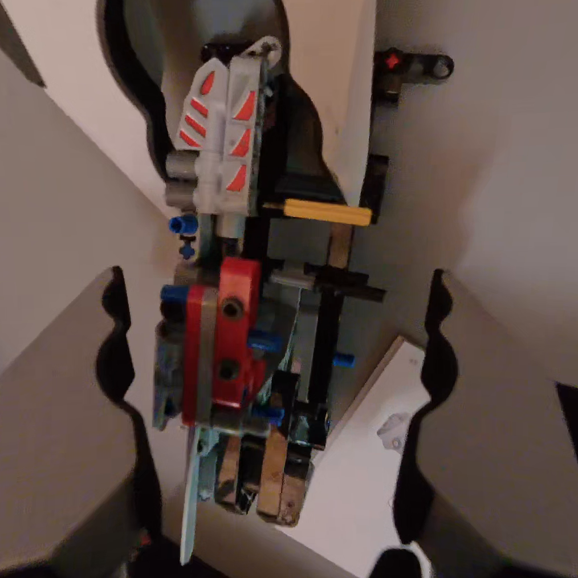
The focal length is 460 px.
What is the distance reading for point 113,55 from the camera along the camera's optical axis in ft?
0.378

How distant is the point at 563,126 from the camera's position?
16.5 cm

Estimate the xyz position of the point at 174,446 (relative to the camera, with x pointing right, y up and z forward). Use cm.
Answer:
(-6.2, -8.6, 24.1)

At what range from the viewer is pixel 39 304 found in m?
0.236

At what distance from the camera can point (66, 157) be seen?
21.1 centimetres

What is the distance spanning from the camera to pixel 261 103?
121 millimetres

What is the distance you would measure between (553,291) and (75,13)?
178 millimetres

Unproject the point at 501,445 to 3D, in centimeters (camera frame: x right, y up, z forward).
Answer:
(3.5, -2.6, 7.6)

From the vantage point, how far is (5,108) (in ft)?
0.694

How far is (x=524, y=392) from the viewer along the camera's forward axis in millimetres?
87

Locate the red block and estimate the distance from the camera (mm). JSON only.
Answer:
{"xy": [224, 348], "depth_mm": 115}

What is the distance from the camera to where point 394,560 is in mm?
58
